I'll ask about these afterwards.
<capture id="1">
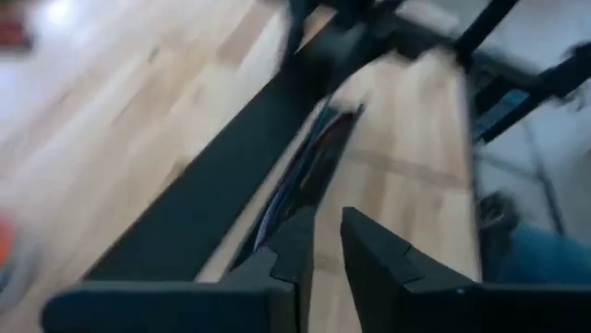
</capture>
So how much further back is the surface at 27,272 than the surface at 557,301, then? 219 millimeters
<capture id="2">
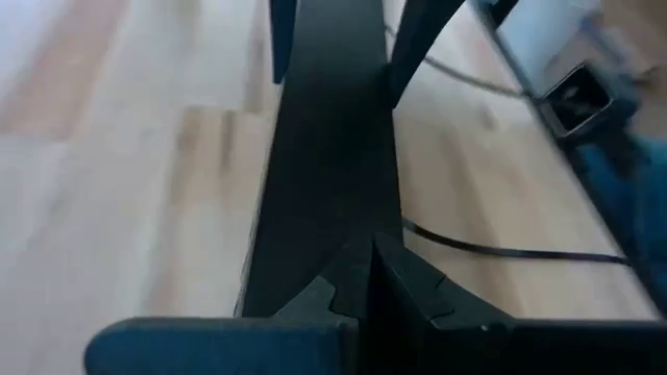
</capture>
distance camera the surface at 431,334 56 millimeters
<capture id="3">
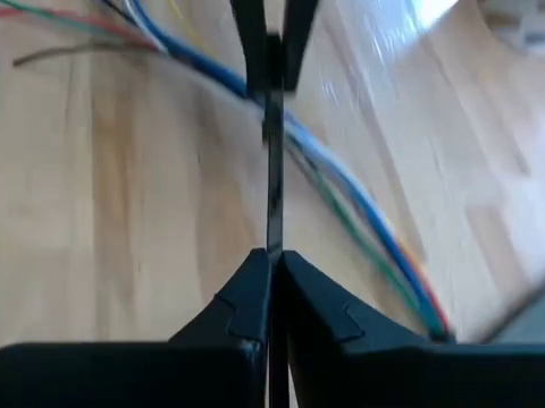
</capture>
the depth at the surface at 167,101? 193 millimeters
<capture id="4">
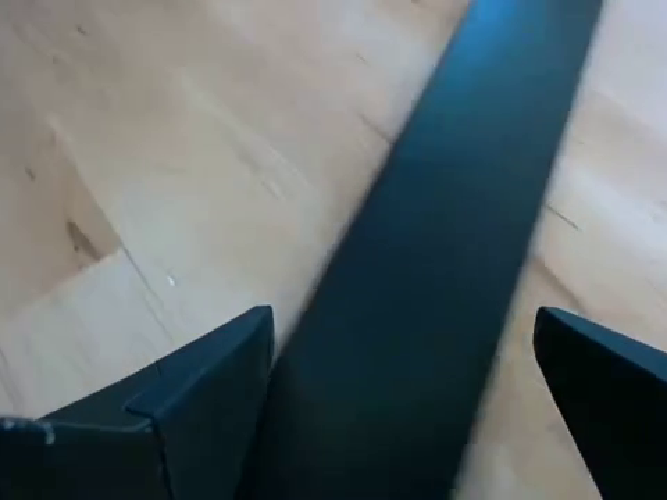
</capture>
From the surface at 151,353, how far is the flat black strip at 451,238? 88 millimeters
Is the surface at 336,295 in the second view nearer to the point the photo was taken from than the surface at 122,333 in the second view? no
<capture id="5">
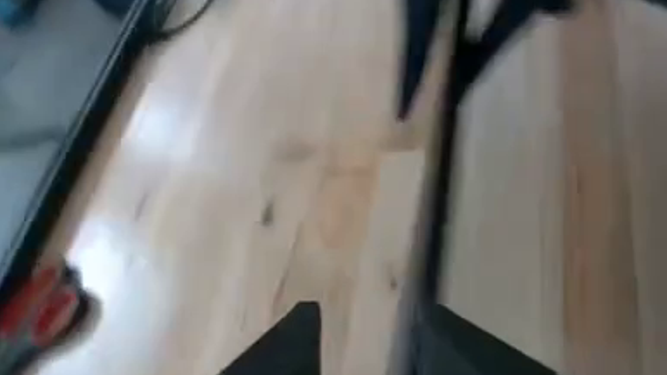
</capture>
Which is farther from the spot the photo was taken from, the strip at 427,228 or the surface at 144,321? the surface at 144,321
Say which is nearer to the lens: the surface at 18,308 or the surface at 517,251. the surface at 517,251
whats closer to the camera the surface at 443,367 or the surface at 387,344 the surface at 443,367
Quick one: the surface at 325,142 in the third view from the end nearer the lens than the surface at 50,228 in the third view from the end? no
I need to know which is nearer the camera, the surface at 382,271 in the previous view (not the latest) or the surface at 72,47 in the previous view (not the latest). the surface at 382,271 in the previous view (not the latest)
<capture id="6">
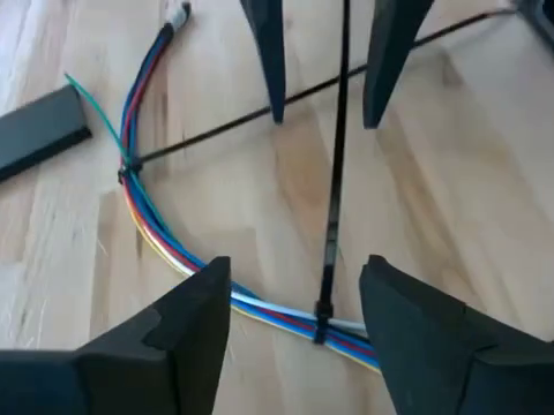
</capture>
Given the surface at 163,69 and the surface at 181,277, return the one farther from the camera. the surface at 163,69
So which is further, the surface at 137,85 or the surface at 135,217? the surface at 137,85
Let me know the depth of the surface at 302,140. 220 millimeters
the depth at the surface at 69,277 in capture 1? 270 millimeters
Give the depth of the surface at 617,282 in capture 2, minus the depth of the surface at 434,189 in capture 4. 34 millimeters
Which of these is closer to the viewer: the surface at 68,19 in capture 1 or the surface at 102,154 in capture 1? the surface at 102,154 in capture 1
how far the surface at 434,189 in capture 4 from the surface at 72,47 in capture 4 157 millimeters
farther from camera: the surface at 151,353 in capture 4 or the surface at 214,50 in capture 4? the surface at 214,50 in capture 4
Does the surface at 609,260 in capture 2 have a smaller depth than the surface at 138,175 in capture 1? yes
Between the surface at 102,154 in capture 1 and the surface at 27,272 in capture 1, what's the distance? 137 millimeters
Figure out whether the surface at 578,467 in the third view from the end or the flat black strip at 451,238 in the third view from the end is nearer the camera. the surface at 578,467 in the third view from the end
